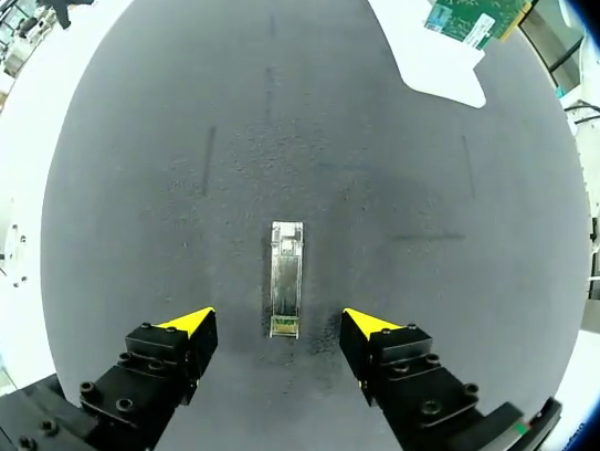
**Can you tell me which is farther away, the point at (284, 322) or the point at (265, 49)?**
The point at (265, 49) lies farther out.

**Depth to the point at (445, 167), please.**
Its depth is about 0.120 m.

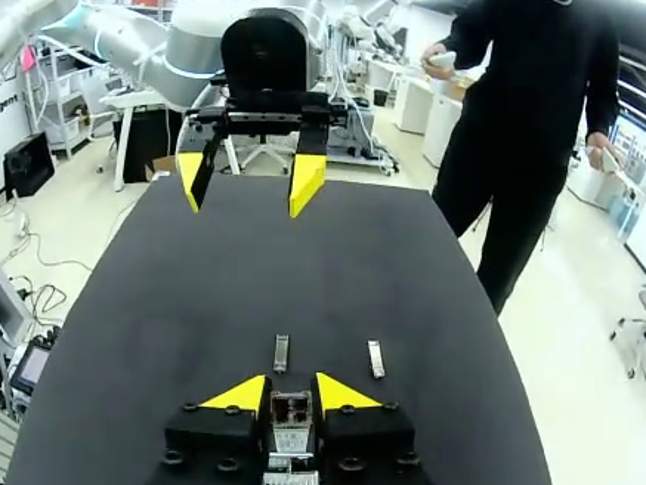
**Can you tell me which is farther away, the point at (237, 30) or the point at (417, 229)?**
The point at (417, 229) lies farther out.

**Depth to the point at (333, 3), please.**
Its depth is about 4.142 m.

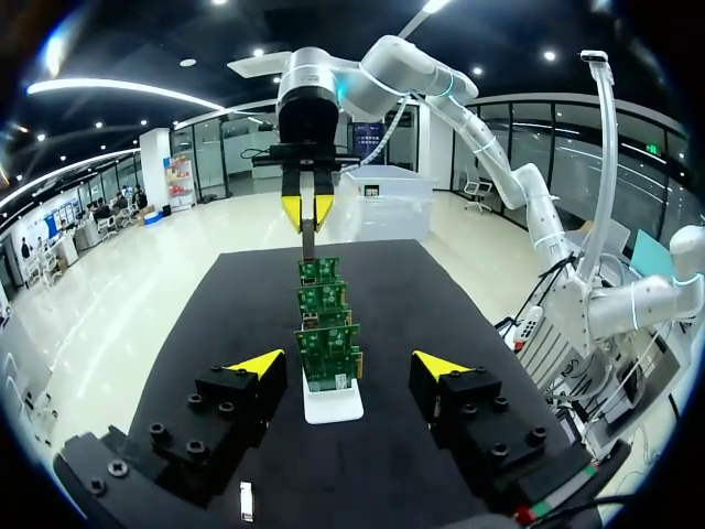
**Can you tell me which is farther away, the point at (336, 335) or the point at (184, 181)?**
The point at (184, 181) lies farther out.

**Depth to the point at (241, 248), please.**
Its depth is about 2.497 m.

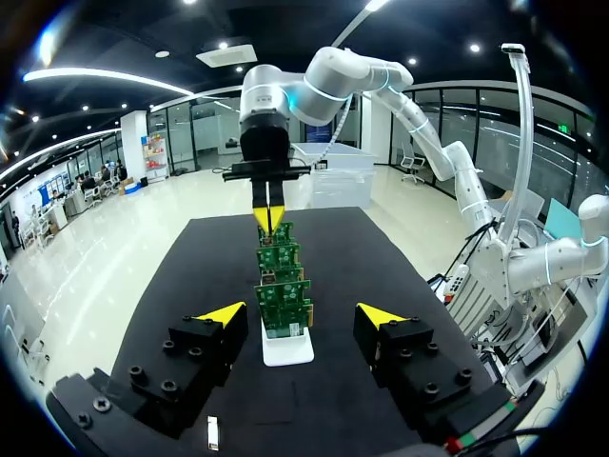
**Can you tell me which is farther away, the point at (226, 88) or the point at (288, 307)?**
The point at (226, 88) lies farther out.

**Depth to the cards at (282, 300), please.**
Its depth is about 0.232 m.

